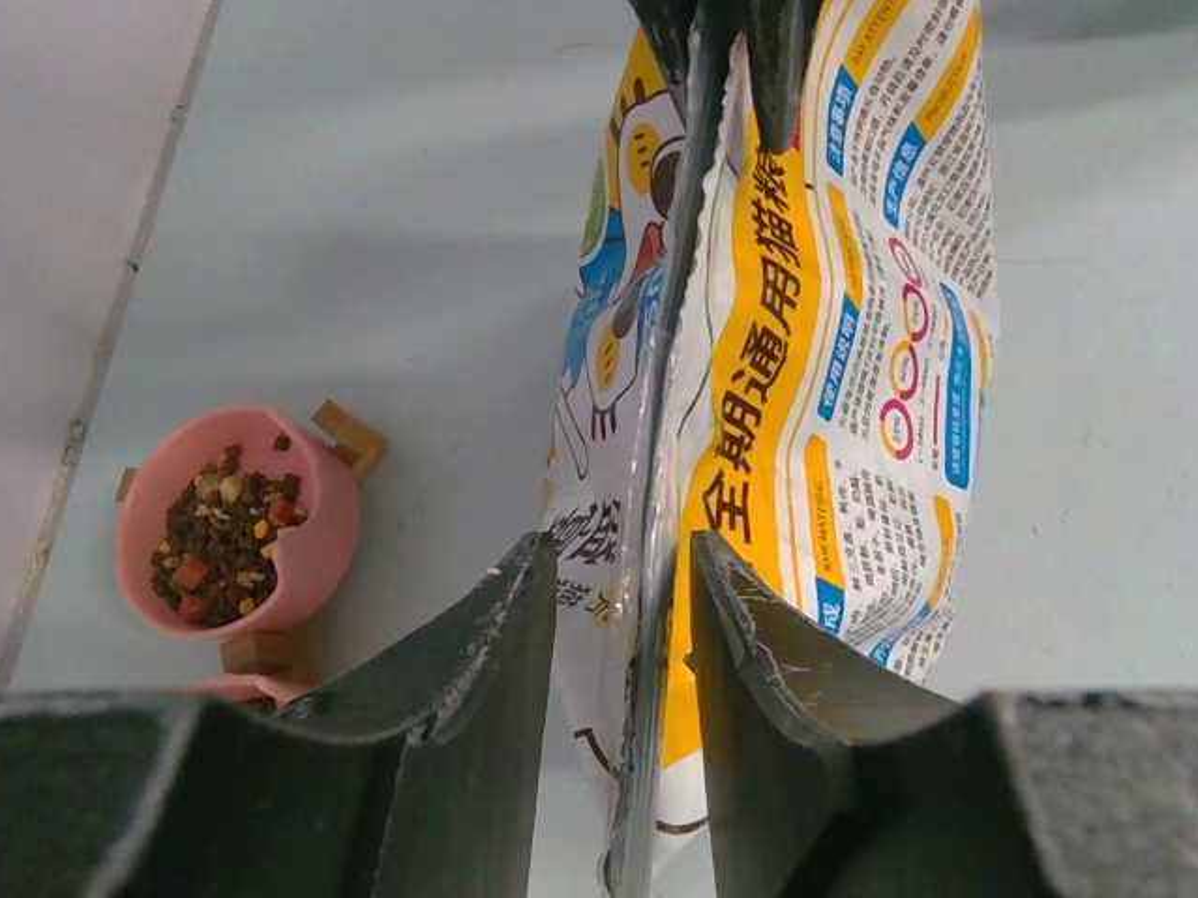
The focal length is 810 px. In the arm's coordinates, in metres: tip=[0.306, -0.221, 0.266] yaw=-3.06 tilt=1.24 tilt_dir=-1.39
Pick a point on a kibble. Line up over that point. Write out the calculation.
Kibble: at (233, 508)
Where the gripper would land: (771, 671)
Offset right in the picture ≈ -0.285 m
Offset up in the picture ≈ 0.089 m
Picture right, in the arm's axes = (cos(yaw), sin(yaw)) = (cos(-3.06), sin(-3.06)) = (-0.997, -0.082)
Picture up, in the arm's axes = (-sin(yaw), cos(yaw)) = (0.082, -0.997)
Move = offset right * picture right + offset up * picture up = -0.285 * (-0.997, -0.082) + 0.089 * (0.082, -0.997) = (0.291, -0.065) m
Goal = tip + move = (0.306, -0.221) + (0.291, -0.065) = (0.597, -0.286) m
Distance to move = sqrt(0.291^2 + (-0.065)^2) = 0.298 m
Lined up to begin with (within 0.02 m)? 0.298 >= 0.02, so no
